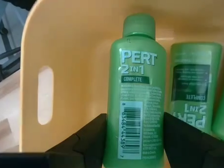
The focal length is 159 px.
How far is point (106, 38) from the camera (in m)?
0.15
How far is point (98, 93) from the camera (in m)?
0.18
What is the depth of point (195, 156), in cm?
6.5
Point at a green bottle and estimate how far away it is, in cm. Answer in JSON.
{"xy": [136, 93], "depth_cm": 8.4}
